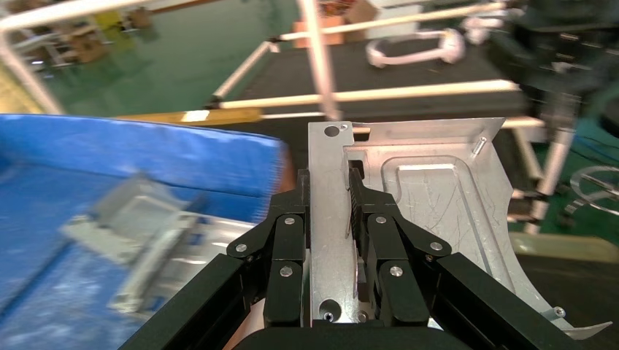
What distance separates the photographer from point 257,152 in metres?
0.334

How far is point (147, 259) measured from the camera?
0.300 meters

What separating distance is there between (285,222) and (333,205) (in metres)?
0.040

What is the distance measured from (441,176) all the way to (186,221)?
0.837ft

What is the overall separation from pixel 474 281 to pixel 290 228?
0.061m

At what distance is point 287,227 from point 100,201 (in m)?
0.357

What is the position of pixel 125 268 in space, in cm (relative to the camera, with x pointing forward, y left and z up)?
(32.9, 19.2, -9.4)

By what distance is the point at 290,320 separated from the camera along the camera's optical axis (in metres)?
0.079

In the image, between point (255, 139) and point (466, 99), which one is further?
point (466, 99)

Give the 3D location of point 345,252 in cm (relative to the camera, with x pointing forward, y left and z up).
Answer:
(13.9, -1.5, -3.2)

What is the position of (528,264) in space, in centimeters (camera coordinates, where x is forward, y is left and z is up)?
(46.6, -32.3, -12.7)

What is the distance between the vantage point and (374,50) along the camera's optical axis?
46.02 inches

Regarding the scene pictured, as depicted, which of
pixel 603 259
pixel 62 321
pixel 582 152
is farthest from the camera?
pixel 582 152

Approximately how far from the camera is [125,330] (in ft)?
0.912

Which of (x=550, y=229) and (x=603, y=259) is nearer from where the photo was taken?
(x=603, y=259)

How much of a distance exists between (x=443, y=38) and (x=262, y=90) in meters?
0.686

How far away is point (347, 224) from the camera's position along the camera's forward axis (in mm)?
147

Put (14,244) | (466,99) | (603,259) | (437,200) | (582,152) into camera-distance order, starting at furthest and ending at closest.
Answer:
(582,152) > (466,99) > (603,259) > (14,244) > (437,200)

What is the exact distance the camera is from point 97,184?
0.439 metres

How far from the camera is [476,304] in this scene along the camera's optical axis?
8.7 cm

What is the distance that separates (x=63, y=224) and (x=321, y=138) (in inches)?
14.92

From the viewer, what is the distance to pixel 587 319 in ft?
1.302

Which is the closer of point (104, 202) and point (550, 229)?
point (104, 202)
